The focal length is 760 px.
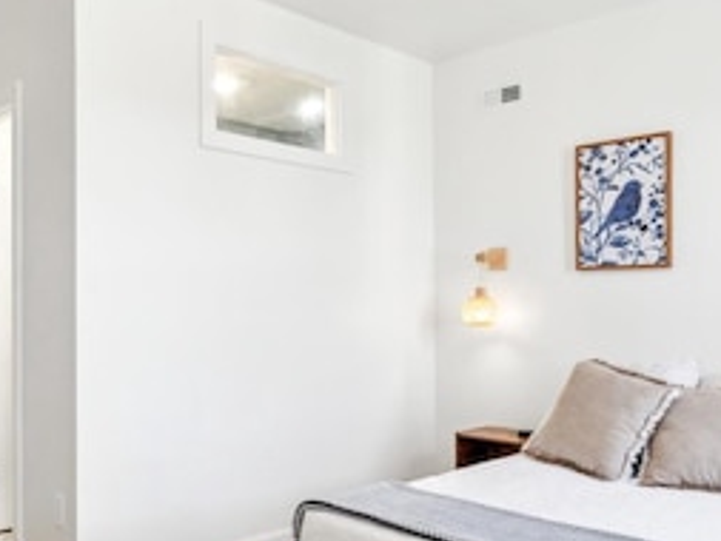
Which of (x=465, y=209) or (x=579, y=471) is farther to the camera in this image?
(x=465, y=209)

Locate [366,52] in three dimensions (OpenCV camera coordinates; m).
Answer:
(0.03, -1.20, 4.43)

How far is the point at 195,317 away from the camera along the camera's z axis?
343 cm

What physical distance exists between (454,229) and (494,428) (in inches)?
47.9

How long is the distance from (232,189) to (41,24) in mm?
1046

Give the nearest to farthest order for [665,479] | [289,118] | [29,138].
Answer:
[665,479] → [29,138] → [289,118]

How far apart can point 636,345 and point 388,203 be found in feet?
5.24

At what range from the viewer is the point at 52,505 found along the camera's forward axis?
309 centimetres

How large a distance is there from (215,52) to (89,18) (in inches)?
24.4

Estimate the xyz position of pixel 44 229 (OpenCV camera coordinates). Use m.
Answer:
(-1.35, -0.16, 3.24)

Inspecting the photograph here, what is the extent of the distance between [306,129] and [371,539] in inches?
100

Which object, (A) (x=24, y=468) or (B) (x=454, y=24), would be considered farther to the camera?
(B) (x=454, y=24)

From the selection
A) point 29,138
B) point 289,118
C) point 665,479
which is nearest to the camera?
point 665,479

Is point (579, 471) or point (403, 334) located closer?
point (579, 471)

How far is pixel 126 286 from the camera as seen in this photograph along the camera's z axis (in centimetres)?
319

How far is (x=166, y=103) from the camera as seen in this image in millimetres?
3404

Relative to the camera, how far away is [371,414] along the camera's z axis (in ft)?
14.0

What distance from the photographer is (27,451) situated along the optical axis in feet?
10.7

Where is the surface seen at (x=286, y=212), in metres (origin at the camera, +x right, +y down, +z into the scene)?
(-0.38, -0.28, 3.89)

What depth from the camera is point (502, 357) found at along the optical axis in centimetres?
432

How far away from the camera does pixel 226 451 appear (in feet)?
11.5

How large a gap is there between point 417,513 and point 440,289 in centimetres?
256

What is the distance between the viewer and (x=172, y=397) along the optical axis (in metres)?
3.31
